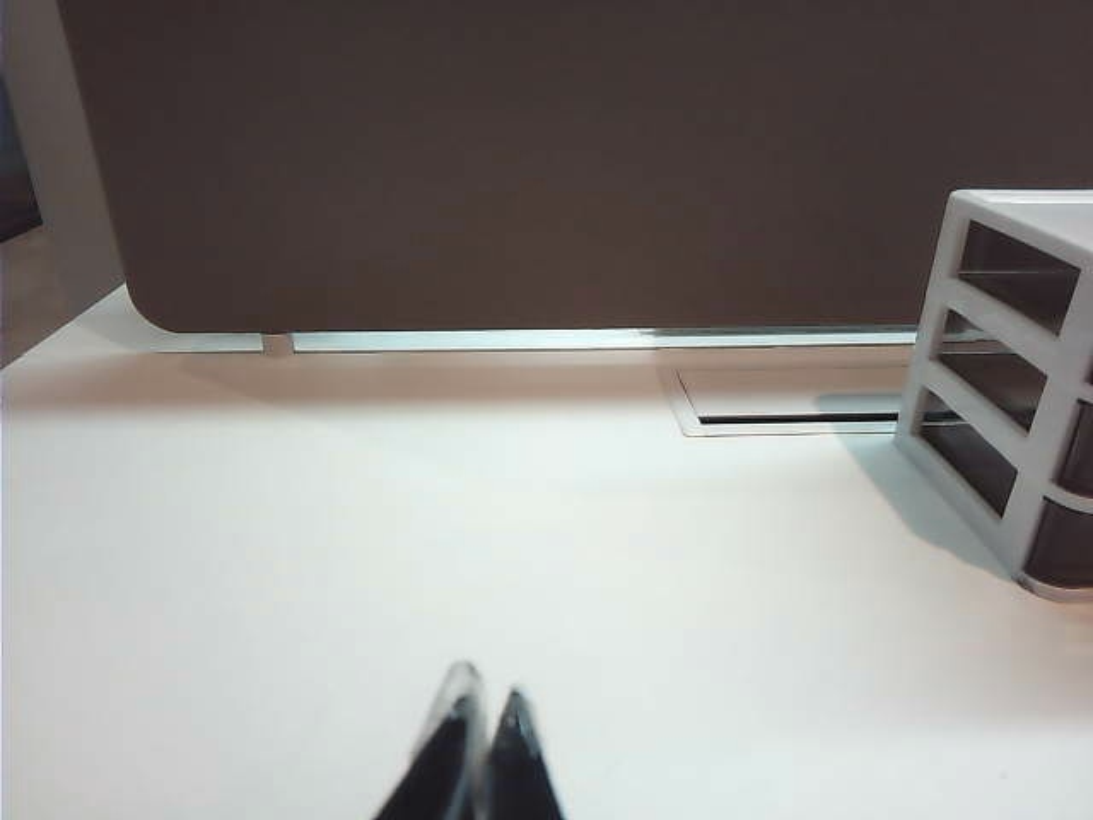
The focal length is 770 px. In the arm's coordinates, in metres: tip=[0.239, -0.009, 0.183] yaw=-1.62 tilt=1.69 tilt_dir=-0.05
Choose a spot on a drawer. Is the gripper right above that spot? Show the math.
Drawer: pixel (1017, 412)
Going straight down, the gripper lands: below the image
Error right in the image ≈ 0.231 m
Error up in the image ≈ 0.284 m
Image right, in the arm's axes = (cos(yaw), sin(yaw)) = (cos(-1.62), sin(-1.62)) = (-0.049, -0.999)
Image up, in the arm's axes = (-sin(yaw), cos(yaw)) = (0.999, -0.049)
Move = error right × image right + error up × image up = 0.231 × (-0.049, -0.999) + 0.284 × (0.999, -0.049) = (0.272, -0.245) m
New position = tip + move = (0.239, -0.009) + (0.272, -0.245) = (0.511, -0.254) m
Distance to move = √(0.272² + (-0.245)²) = 0.366 m
Lined up (within 0.02 m)? 0.366 ≥ 0.02, so no
